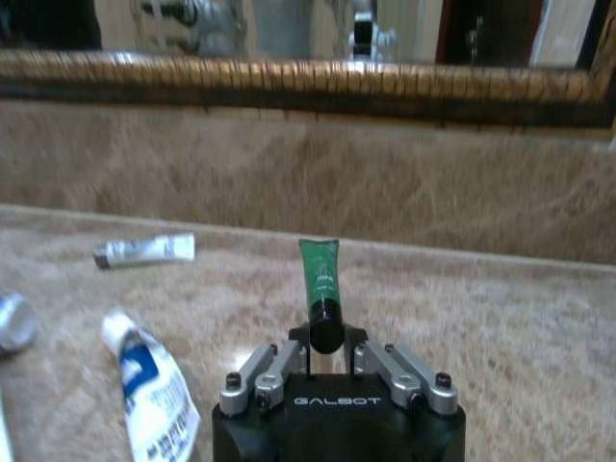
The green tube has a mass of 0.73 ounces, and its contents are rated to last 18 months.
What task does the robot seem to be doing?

Picking up or placing a small tube.

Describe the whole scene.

A brownish, marbled counter runs up to a matching backsplash, with the lower edge of a gold and dark framed mirror above it. A black and silver gripper comes in from the bottom, with a small green tube between its fingers. A few white items, including a tube with blue markings, lie on the left side of the counter.

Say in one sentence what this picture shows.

A robot gripper is at a small green tube with a black cap above a stone-look counter, with other tubes lying to the left and a framed mirror behind.

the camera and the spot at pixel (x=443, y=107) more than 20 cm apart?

yes

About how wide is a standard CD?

A standard CD is about 12 centimetres across.

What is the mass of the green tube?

The green tube has a mass of 0.73 ounces.

